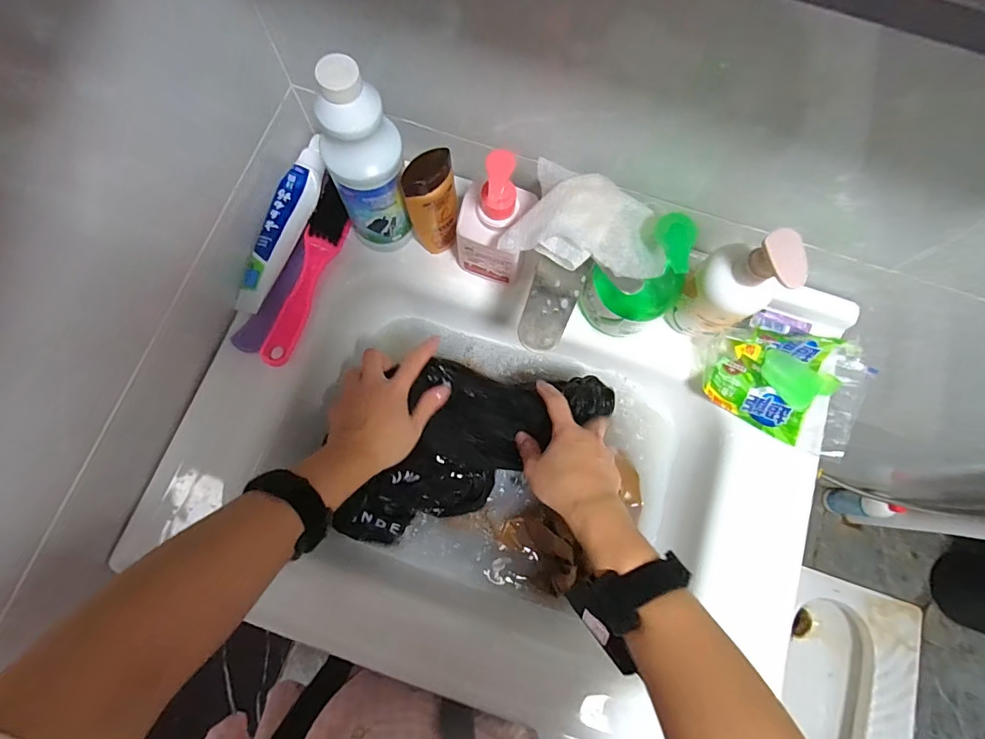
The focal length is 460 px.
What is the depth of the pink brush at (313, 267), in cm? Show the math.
Opposite edges: (339, 197), (275, 367)
Real size across the line of sight ≈ 18.5 cm
Size in pixels = √((339 − 275)² + (367 − 197)²) = 182 px
Depth = focal length × real size / size in pixels = 460 × 18.5 / 182 = 46.8 cm
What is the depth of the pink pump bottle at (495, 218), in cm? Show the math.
Opposite edges: (513, 154), (477, 276)
Real size across the line of sight ≈ 11.5 cm
Size in pixels = √((513 − 477)² + (276 − 154)²) = 127 px
Depth = focal length × real size / size in pixels = 460 × 11.5 / 127 = 41.7 cm
